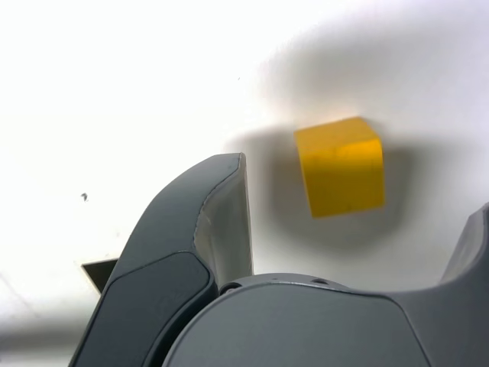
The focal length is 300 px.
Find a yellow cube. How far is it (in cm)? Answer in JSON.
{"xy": [340, 153], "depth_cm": 15.1}
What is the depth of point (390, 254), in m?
0.229
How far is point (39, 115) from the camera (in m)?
0.192
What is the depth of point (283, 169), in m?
0.200
